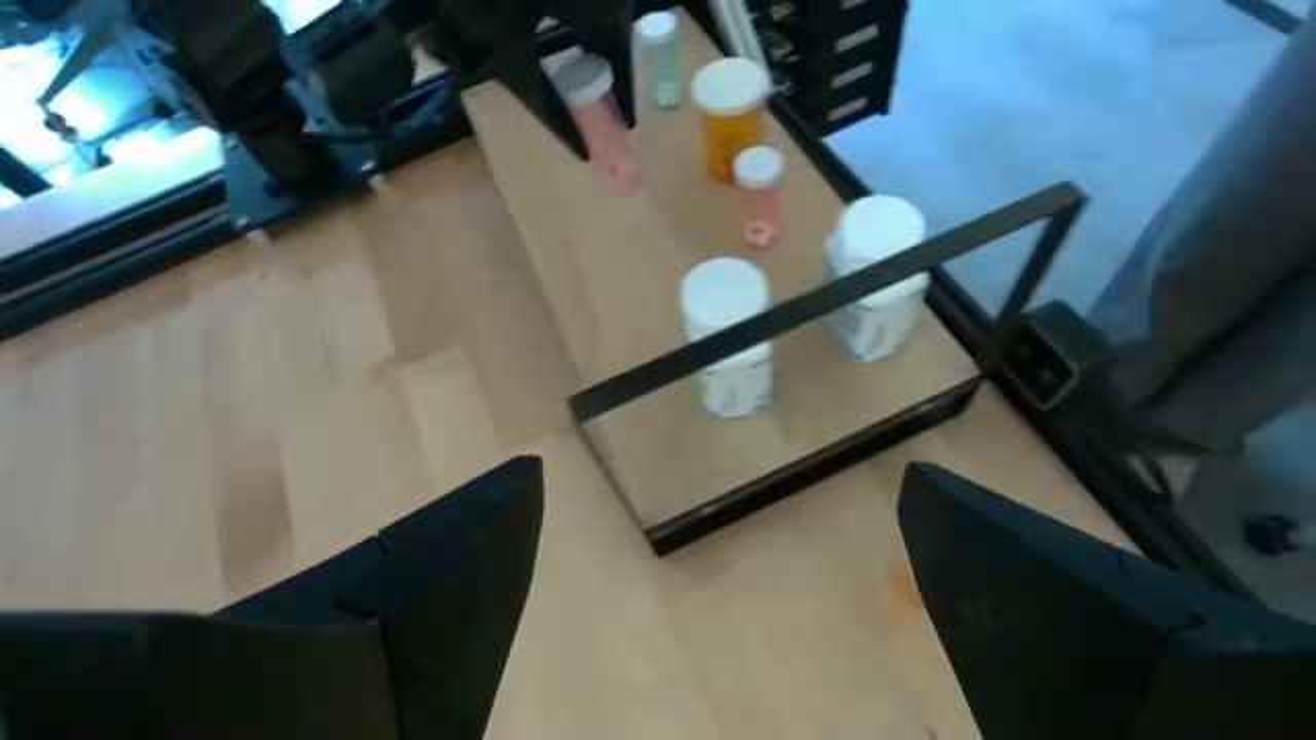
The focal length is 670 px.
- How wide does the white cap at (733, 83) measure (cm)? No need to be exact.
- 5 centimeters
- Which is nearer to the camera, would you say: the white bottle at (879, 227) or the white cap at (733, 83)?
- The white bottle
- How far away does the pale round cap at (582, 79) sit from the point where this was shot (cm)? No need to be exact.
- 28 centimeters
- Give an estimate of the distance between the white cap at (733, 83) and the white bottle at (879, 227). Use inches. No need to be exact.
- 6 inches
